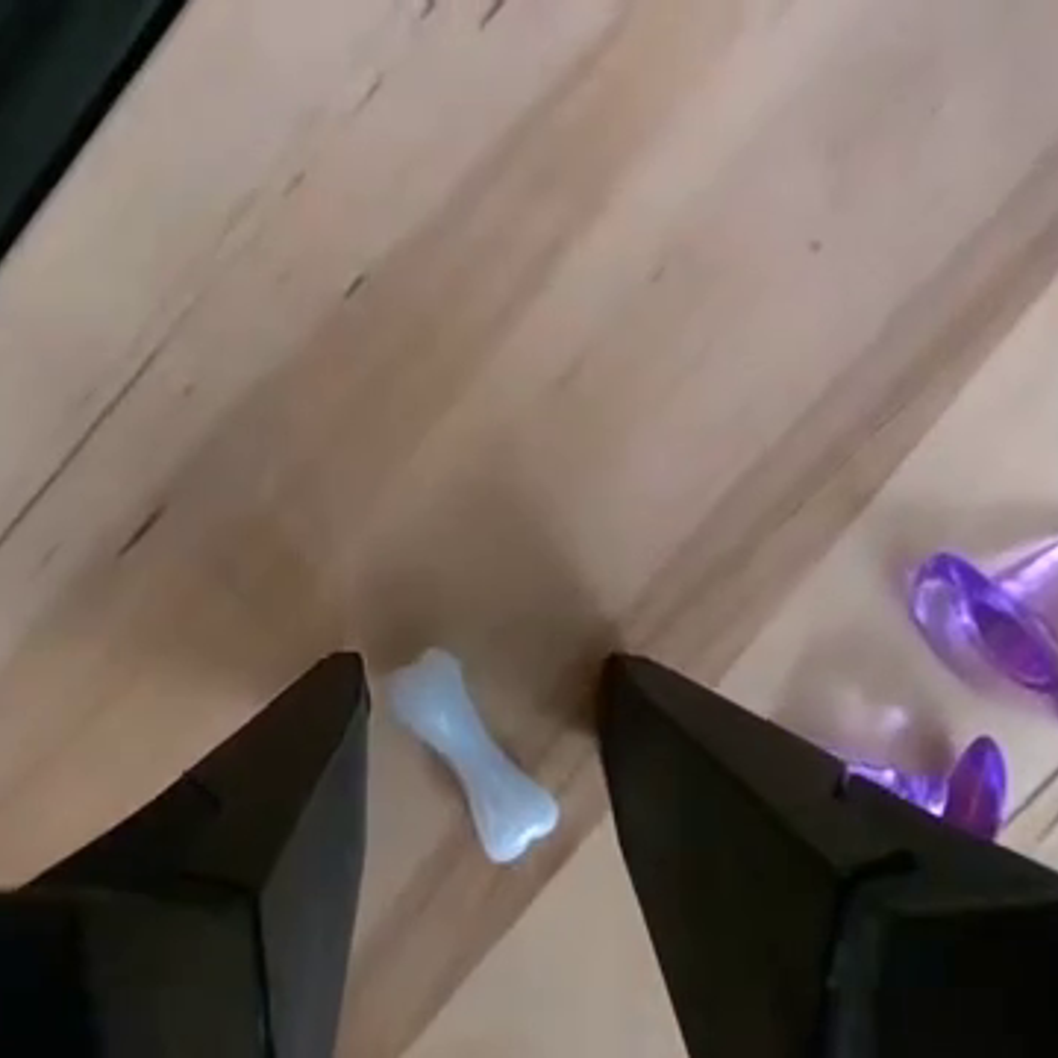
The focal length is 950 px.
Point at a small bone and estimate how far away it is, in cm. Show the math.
Position in the image: (474, 756)
Endpoints: (408, 665), (534, 845)
Span in pixels = √((534 - 408)² + (845 - 665)²) = 220 px
Actual span ≈ 2.5 cm
Distance from the camera = focal length · actual span / span in pixels = 950 · 2.5 / 220 = 10.8 cm
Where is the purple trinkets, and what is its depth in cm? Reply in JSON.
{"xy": [1006, 624], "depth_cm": 10.5}
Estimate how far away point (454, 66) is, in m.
0.103
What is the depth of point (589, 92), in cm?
10.3
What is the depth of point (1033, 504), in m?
0.105
